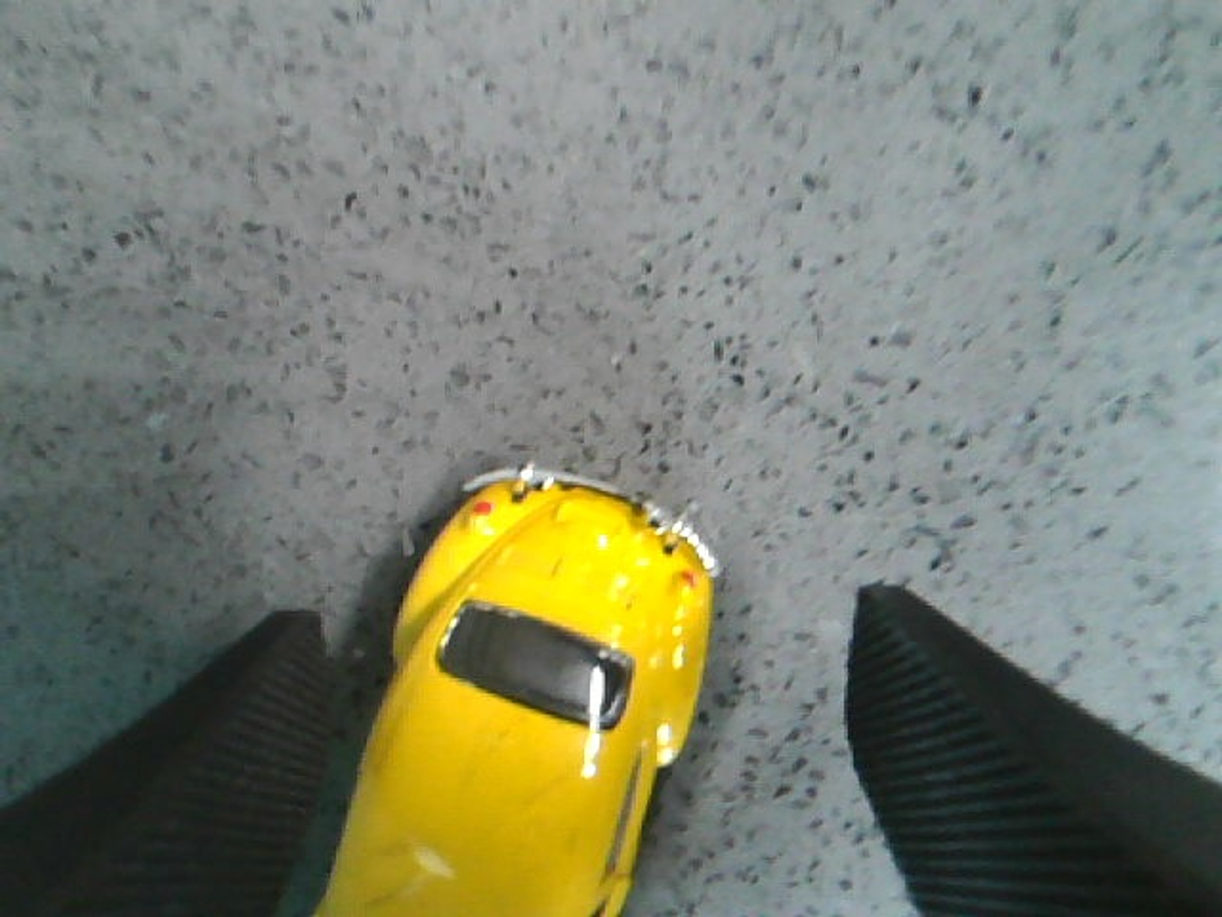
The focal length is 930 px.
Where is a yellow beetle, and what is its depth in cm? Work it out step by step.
Location: (554, 625)
Edge pixels: (391, 680), (673, 758)
Size in pixels = √((673 - 391)² + (758 - 680)²) = 293 px
Actual size ≈ 4.2 cm
Distance from the camera = focal length · actual size / size in pixels = 930 · 4.2 / 293 = 13.3 cm
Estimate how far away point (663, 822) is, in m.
0.161
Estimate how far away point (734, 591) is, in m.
0.158
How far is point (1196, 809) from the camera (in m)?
0.068
